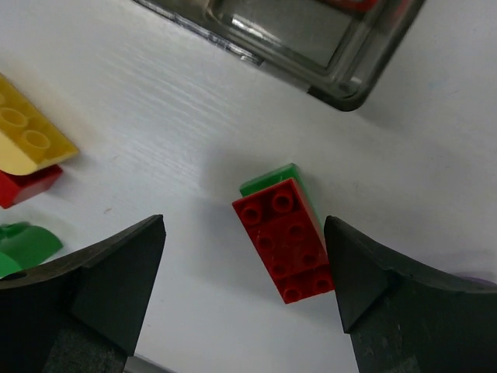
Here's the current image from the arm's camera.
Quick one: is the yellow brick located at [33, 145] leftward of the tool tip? yes
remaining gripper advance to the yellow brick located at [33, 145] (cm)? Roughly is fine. 3cm
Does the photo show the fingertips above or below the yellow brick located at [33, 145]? below
